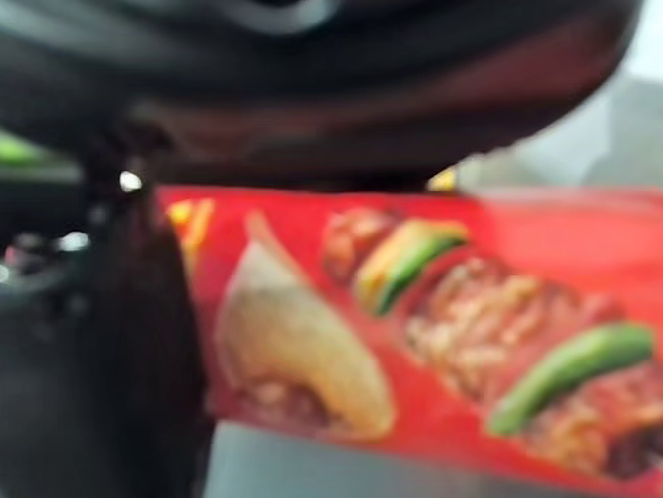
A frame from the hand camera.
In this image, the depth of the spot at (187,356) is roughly 7.1 cm.
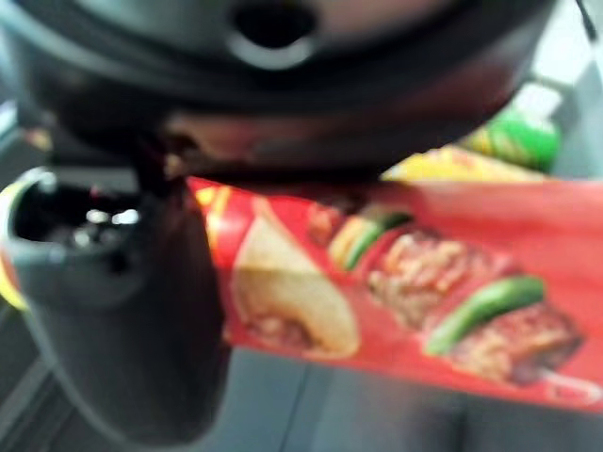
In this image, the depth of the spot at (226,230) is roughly 7.7 cm.
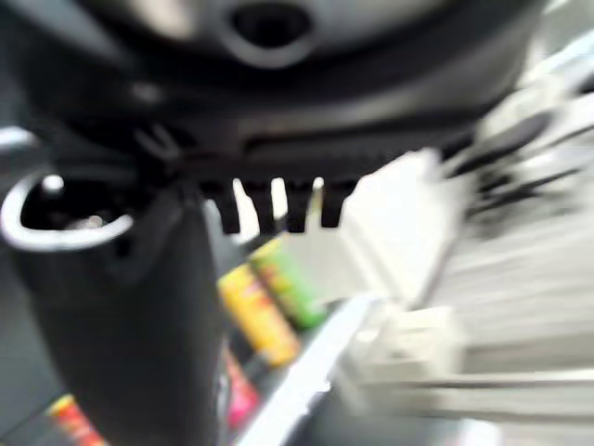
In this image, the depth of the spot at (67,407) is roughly 31.1 cm.
